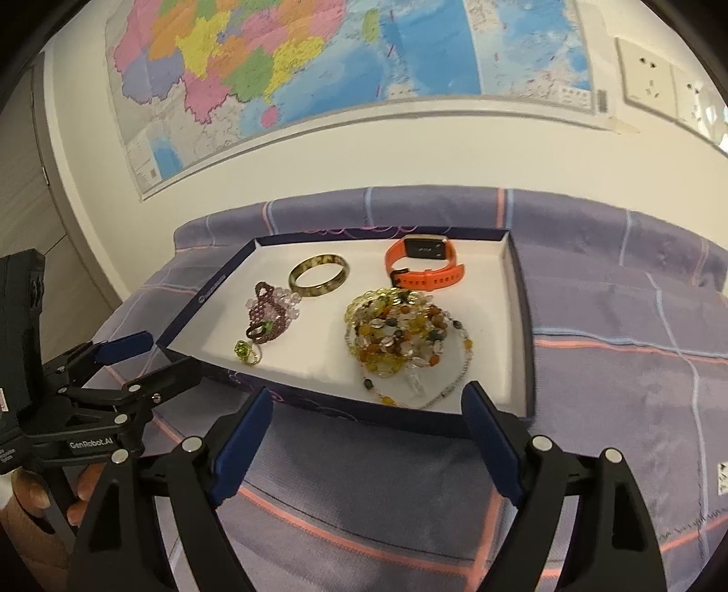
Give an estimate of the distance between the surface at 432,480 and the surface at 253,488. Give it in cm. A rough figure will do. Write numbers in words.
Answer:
eleven centimetres
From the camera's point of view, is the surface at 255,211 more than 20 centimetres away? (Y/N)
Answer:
Y
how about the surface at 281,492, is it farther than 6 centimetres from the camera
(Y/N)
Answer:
Y
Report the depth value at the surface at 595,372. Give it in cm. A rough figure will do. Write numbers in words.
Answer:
fourteen centimetres
